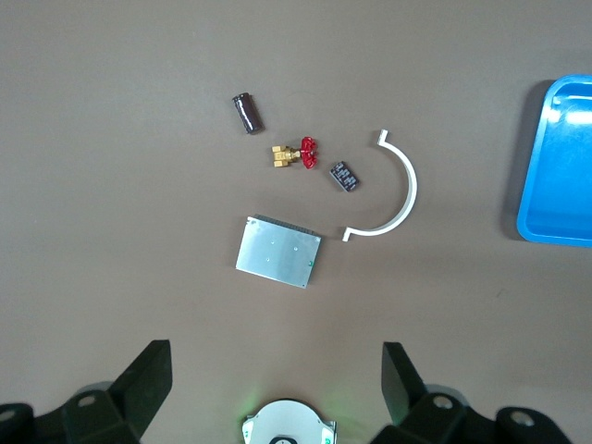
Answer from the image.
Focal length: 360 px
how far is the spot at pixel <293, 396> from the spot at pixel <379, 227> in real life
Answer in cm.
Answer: About 39.0 cm.
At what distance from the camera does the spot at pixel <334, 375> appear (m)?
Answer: About 0.711 m.
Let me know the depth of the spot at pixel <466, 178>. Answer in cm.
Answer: About 60.9 cm.
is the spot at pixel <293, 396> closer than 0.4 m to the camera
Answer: No.
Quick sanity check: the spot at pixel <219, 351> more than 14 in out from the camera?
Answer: Yes.
